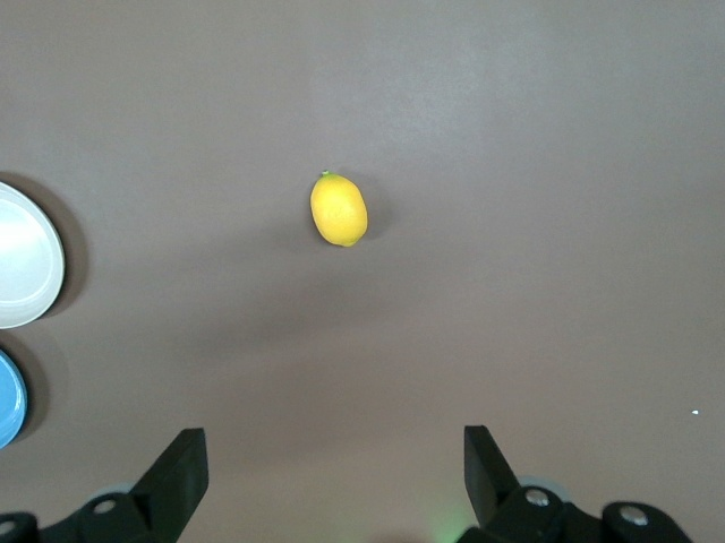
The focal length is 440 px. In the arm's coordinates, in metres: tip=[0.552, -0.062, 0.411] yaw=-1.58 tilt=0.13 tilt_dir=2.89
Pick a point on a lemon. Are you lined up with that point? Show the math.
Lemon: pixel (335, 198)
Spot straight below the gripper: (362, 243)
Gap right in the picture ≈ -0.028 m
Gap up in the picture ≈ 0.062 m
Picture right, in the arm's axes = (cos(yaw), sin(yaw)) = (cos(-1.58), sin(-1.58)) = (-0.009, -1.000)
Picture up, in the arm's axes = (-sin(yaw), cos(yaw)) = (1.000, -0.009)
Move = gap right × picture right + gap up × picture up = -0.028 × (-0.009, -1.000) + 0.062 × (1.000, -0.009) = (0.062, 0.027) m
Target = tip + move = (0.552, -0.062) + (0.062, 0.027) = (0.614, -0.035) m
Distance to move = √(0.062² + 0.027²) = 0.068 m
Lined up (within 0.02 m)? 0.068 ≥ 0.02, so no
